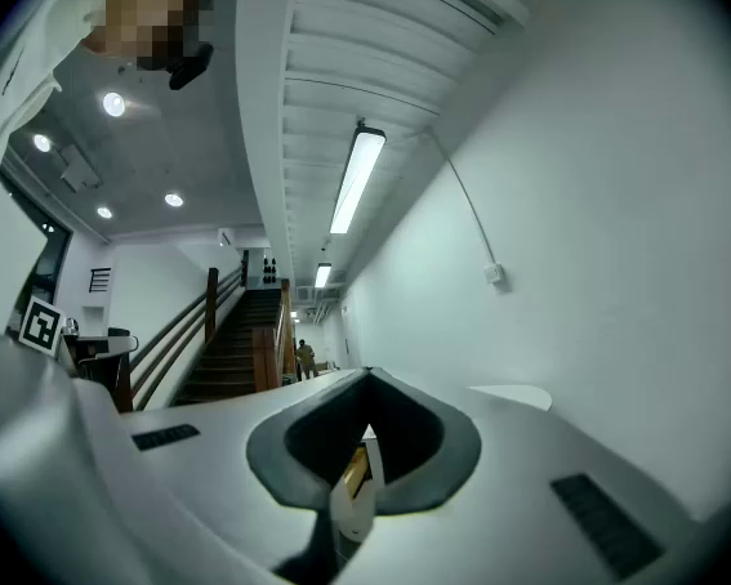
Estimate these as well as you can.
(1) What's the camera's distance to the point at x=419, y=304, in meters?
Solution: around 1.689 meters
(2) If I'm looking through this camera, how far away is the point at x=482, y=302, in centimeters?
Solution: around 103.1 centimeters
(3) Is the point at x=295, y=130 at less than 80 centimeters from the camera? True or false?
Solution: false
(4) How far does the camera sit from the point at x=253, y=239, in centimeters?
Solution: around 605.4 centimeters
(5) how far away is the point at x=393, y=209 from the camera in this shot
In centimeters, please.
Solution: around 198.6 centimeters
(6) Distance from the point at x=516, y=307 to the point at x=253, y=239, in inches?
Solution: around 285.8 inches
